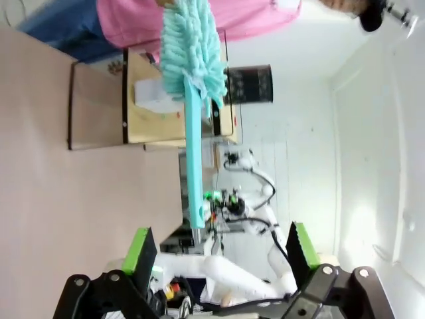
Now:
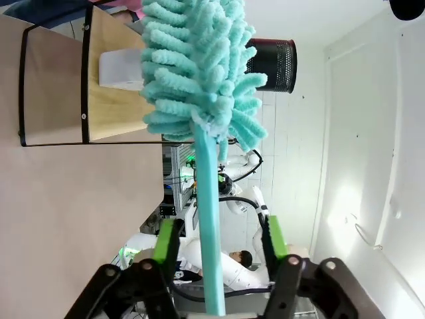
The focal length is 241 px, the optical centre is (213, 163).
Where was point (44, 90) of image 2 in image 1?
[86, 112]
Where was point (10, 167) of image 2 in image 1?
[60, 165]
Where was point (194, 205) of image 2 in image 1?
[212, 238]
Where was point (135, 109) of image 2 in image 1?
[159, 128]
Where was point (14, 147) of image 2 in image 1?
[62, 149]
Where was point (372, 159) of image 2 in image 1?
[381, 178]
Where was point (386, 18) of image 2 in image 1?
[378, 39]
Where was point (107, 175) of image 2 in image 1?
[134, 190]
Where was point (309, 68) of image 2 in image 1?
[314, 100]
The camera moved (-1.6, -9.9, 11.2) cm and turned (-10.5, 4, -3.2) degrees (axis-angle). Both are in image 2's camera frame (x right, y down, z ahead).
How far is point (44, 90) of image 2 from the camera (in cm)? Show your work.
In image 1: (86, 112)
Lens distortion: too large to triangulate
Depth by eye ≈ 37.1 cm
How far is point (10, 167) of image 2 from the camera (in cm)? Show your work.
In image 1: (60, 165)
Lens distortion: too large to triangulate
Depth by eye ≈ 29.9 cm
